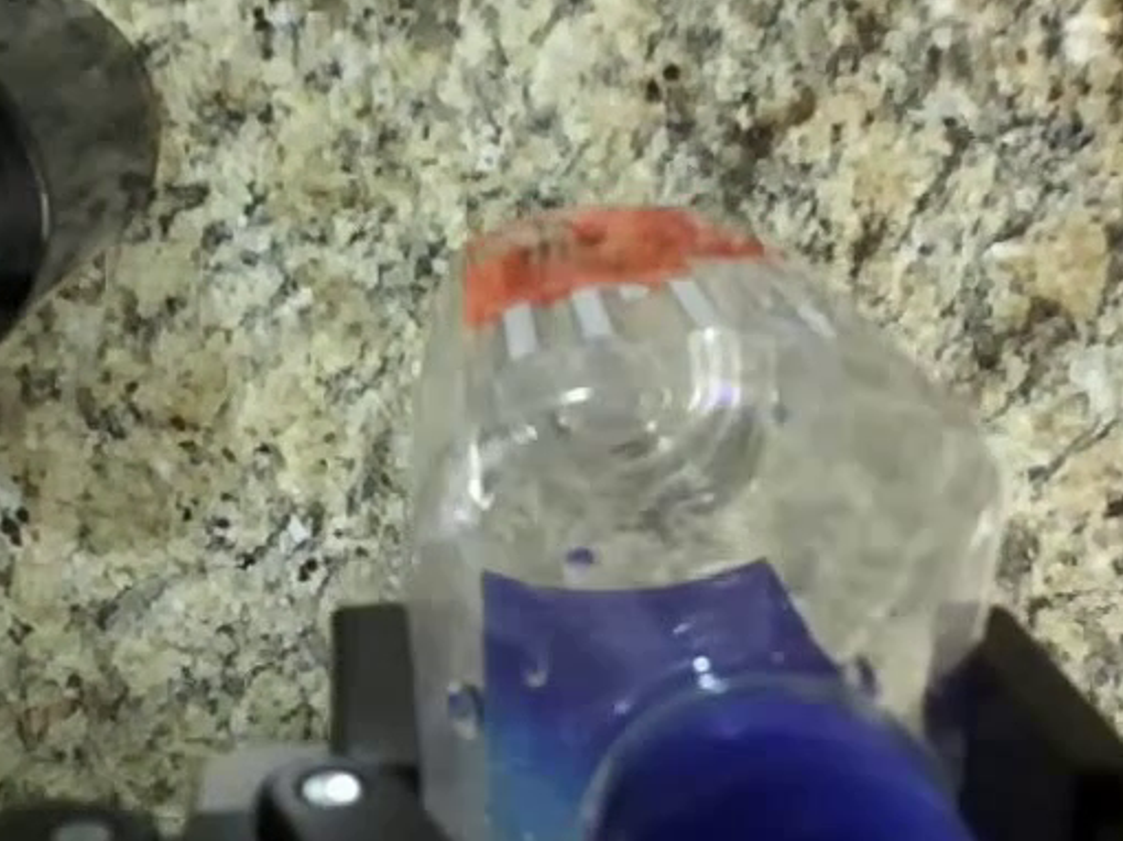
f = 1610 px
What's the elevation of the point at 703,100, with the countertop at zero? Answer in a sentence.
The point at 703,100 is 0 millimetres above the countertop.
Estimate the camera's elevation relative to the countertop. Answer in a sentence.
The lens's height over the countertop is 377 millimetres.
